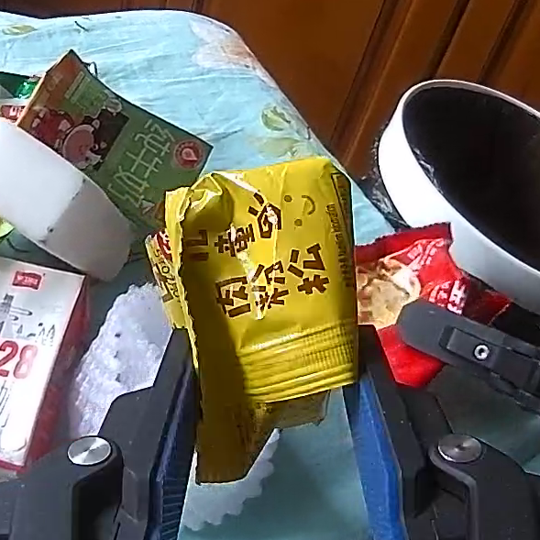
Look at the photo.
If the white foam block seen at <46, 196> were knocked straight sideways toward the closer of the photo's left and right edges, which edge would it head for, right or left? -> Left
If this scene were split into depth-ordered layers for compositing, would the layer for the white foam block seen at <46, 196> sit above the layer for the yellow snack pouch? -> No
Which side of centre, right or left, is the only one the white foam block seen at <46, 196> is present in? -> Left
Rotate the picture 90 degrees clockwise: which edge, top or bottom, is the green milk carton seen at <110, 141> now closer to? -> Top
